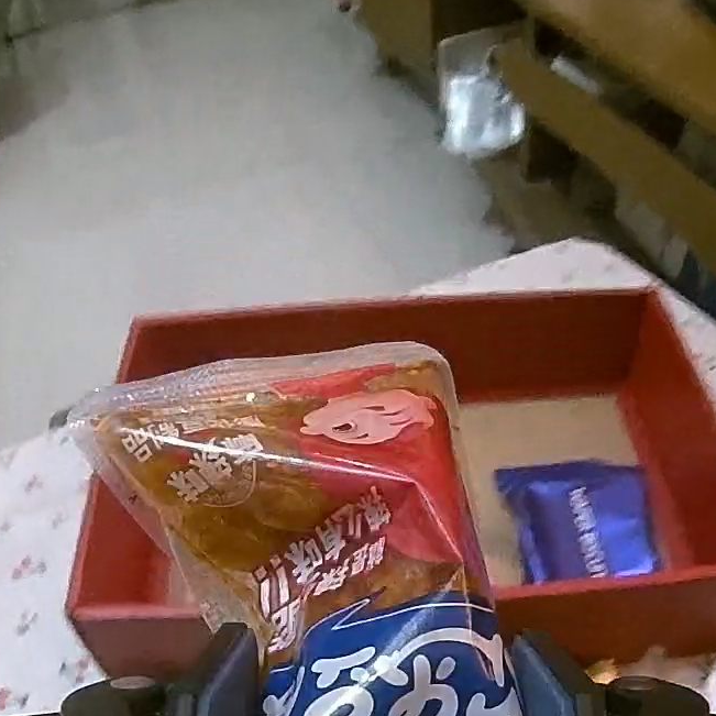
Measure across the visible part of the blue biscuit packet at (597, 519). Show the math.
True span ≈ 6.8 cm
Opposite edges: (515, 528), (650, 514)
Span in pixels = √((650 − 515)² + (528 − 514)²) = 136 px
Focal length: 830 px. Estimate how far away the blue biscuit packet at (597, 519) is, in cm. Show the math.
Distance = focal length × true span / span in pixels = 830 × 6.8 / 136 = 41.5 cm
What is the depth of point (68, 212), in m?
1.26
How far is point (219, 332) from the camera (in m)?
0.43
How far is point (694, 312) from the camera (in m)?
0.54
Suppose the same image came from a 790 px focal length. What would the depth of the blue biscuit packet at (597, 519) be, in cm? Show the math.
Distance = focal length × true span / span in pixels = 790 × 6.8 / 136 = 39.5 cm
